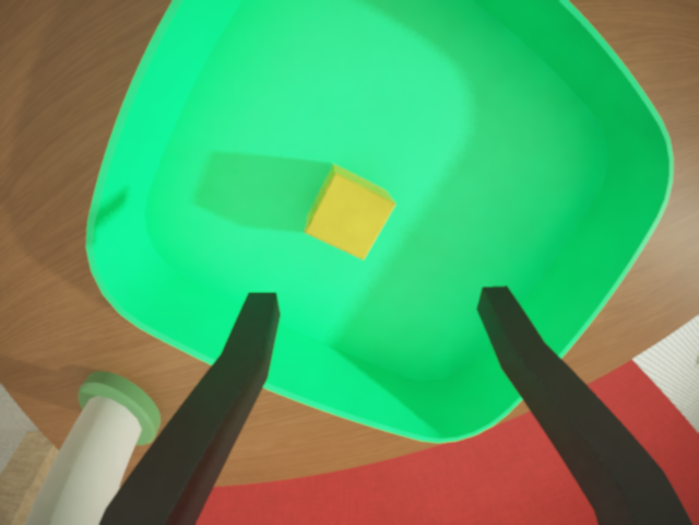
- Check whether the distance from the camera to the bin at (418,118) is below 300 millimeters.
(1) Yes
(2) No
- 1
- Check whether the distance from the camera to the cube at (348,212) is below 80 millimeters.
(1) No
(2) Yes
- 1
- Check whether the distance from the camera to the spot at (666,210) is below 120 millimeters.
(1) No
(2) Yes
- 1
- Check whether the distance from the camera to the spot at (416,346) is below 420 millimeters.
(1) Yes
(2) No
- 1
